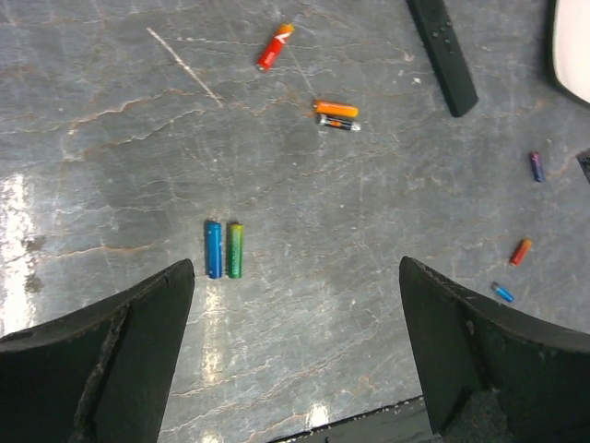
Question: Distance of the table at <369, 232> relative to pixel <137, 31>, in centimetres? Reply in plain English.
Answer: Somewhere around 25 cm.

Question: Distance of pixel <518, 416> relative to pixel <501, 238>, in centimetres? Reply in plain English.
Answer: Somewhere around 46 cm.

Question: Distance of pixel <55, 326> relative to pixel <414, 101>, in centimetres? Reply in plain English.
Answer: Somewhere around 37 cm.

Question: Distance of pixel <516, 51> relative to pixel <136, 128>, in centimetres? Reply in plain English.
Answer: Somewhere around 45 cm.

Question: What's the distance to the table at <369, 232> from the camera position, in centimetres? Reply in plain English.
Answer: 36 cm.

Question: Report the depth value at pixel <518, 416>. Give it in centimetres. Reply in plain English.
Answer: About 7 cm.

